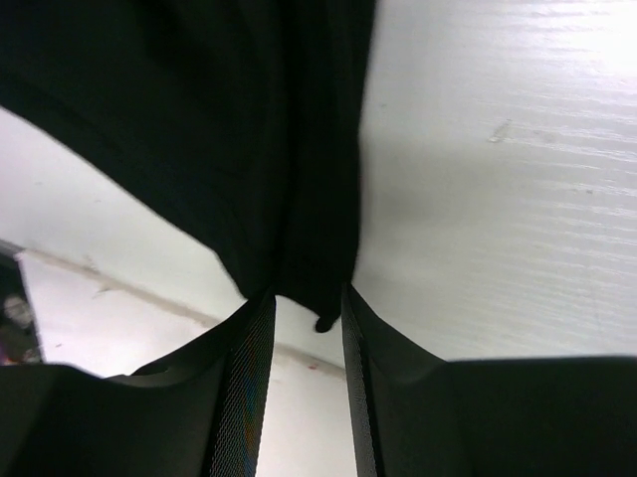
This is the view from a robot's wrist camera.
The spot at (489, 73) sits 12.7 centimeters from the camera.
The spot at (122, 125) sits 20.1 centimeters from the camera.
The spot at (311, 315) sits 19.1 centimeters from the camera.
